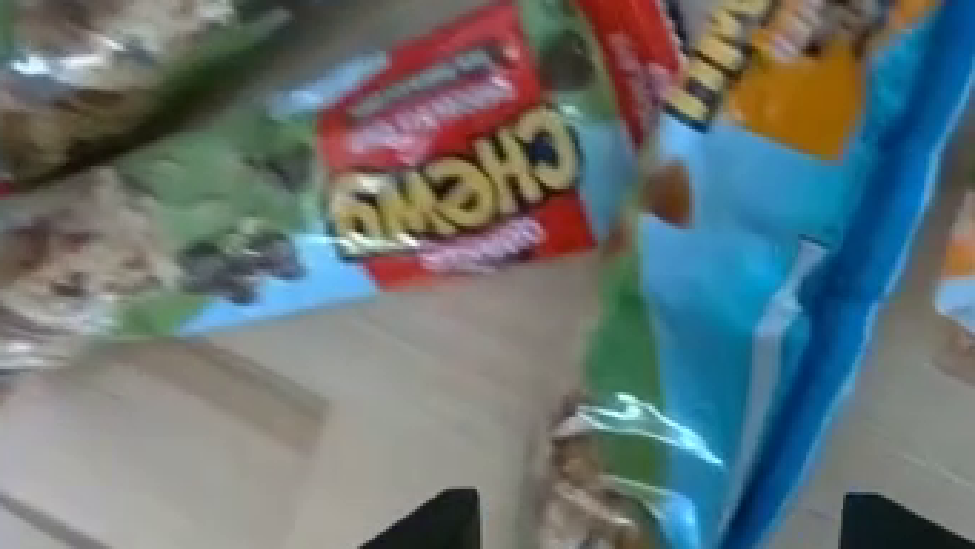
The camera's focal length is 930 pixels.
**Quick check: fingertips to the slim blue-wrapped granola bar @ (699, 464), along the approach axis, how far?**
Roughly 0.4 inches

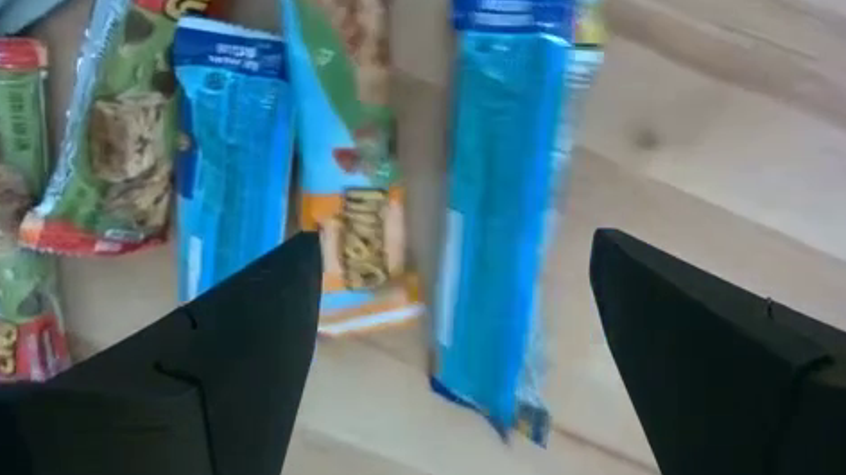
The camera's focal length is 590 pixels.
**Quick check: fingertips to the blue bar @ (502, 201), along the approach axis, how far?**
Roughly 1.7 inches

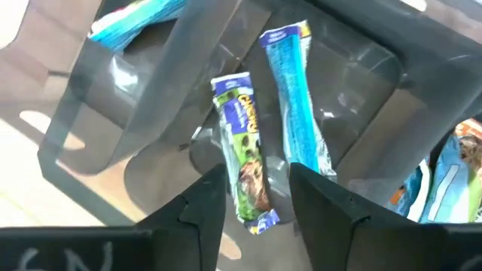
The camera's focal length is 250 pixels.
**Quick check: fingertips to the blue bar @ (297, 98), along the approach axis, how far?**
Roughly 3.3 inches

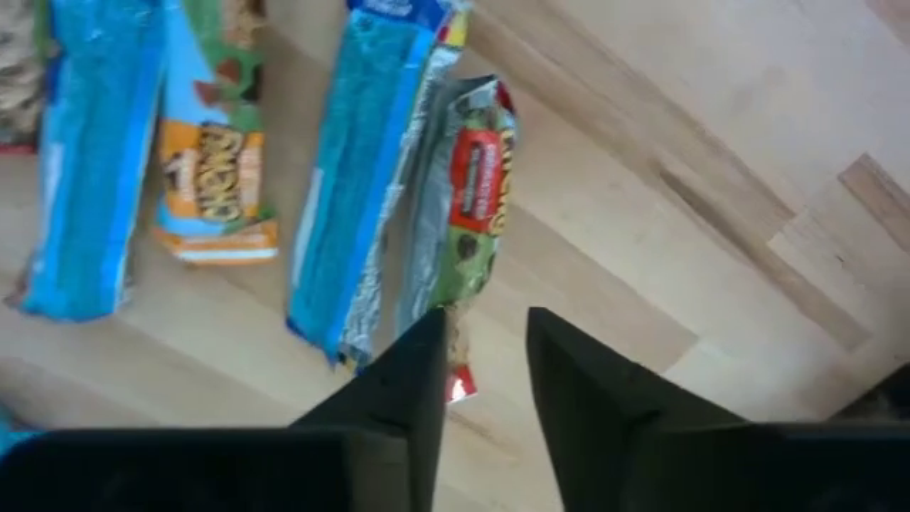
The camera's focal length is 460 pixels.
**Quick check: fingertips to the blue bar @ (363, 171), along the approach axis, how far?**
Roughly 1.7 inches

